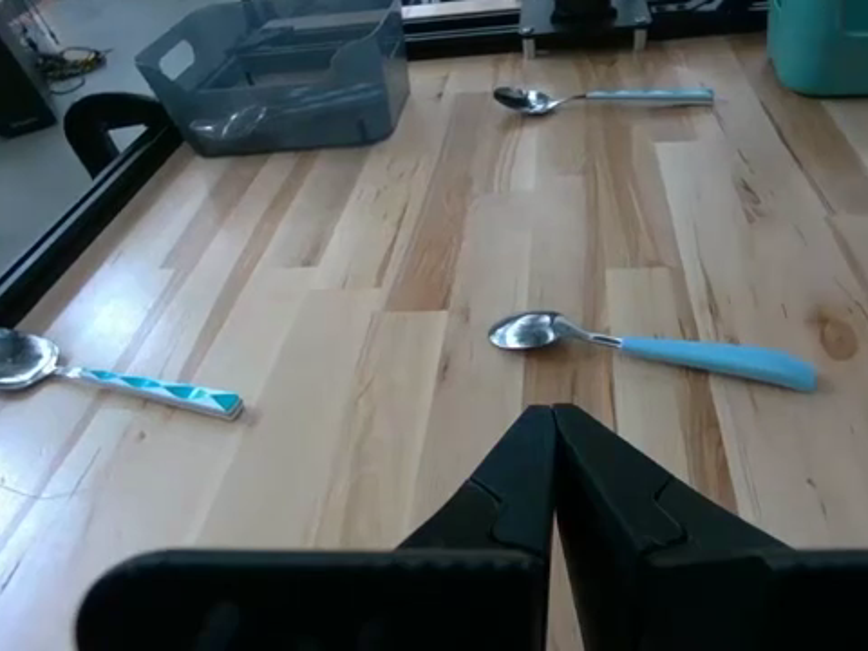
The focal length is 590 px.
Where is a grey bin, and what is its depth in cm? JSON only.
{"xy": [279, 60], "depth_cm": 58.5}
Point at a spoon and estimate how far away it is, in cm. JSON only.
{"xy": [6, 358], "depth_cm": 32.1}
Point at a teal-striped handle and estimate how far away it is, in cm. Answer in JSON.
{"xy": [207, 400], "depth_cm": 28.8}
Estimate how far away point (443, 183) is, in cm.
42.3
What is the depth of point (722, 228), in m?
0.353
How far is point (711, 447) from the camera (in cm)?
24.9
